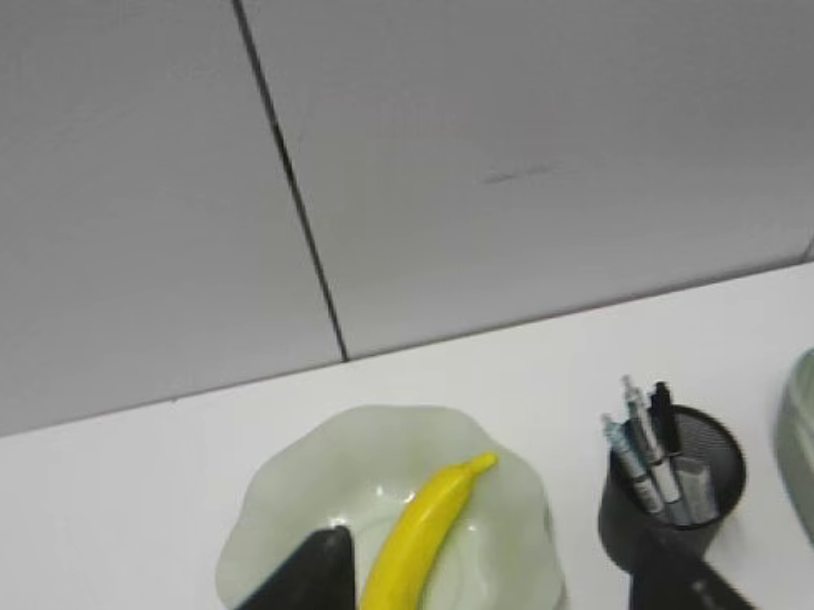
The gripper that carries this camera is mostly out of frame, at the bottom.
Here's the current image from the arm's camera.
Operator: Work out how far left or right the banana at <415, 582> is from the claw.
Robot: 1.6 inches left
Operator: What's the depth to the banana at <415, 582>?
Robot: Around 20.5 inches
